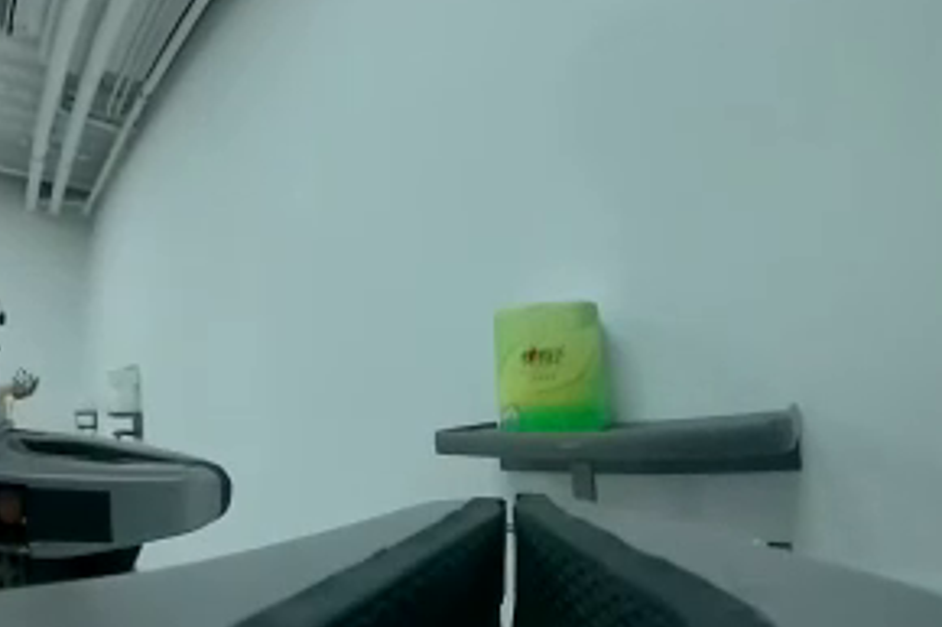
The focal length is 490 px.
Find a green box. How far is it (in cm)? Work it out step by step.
Pixel: (553, 345)
Opposite edges: (499, 370), (606, 365)
Span in pixels = √((606 − 499)² + (370 − 365)²) = 107 px
Real span ≈ 8.4 cm
Distance from the camera = focal length × real span / span in pixels = 490 × 8.4 / 107 = 38.5 cm
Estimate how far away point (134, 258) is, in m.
1.69
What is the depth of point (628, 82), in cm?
45.9
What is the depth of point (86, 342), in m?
2.46
